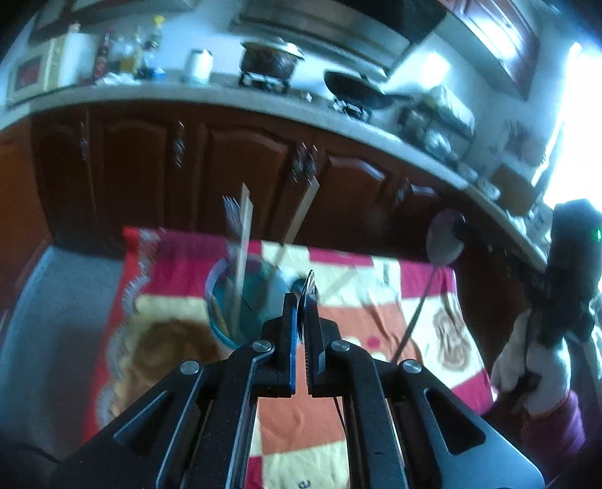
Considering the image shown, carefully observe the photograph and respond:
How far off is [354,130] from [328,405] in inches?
28.81

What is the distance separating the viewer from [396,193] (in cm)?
87.7

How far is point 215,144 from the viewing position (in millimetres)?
642

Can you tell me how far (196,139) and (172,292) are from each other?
0.497 metres

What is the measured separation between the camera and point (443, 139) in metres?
1.063

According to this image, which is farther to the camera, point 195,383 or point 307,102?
point 307,102

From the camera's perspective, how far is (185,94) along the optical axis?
500 millimetres

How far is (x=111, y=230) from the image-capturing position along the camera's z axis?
75.1 centimetres

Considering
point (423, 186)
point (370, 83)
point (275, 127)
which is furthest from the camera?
point (423, 186)

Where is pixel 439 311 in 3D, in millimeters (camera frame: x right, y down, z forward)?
(389, 178, 532)

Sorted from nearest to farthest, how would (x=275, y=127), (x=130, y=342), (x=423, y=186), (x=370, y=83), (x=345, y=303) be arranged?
(x=130, y=342), (x=345, y=303), (x=275, y=127), (x=370, y=83), (x=423, y=186)

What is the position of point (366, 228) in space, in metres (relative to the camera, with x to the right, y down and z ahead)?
(0.301, -0.079, 0.981)

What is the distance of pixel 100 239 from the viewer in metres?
0.762

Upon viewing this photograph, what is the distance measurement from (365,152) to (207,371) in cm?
81.4

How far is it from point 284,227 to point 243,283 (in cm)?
62.7

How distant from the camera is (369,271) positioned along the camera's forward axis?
0.505m

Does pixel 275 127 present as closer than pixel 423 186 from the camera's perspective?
Yes

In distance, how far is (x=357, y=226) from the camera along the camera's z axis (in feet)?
3.151

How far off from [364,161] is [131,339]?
2.734 ft

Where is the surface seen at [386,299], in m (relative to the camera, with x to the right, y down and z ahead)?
(0.206, 0.124, 0.499)

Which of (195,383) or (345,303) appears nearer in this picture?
(195,383)

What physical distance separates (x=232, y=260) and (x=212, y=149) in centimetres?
53.6

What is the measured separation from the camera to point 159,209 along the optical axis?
0.748m
